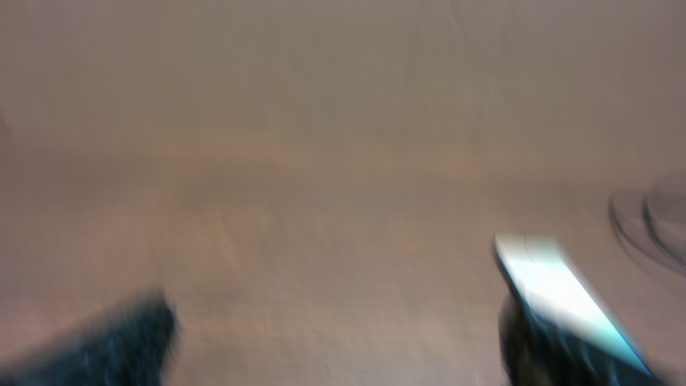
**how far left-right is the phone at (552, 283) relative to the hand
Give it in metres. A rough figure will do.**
It's 0.21 m right.

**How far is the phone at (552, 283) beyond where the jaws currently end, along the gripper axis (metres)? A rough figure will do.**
Something like 0.20 m.

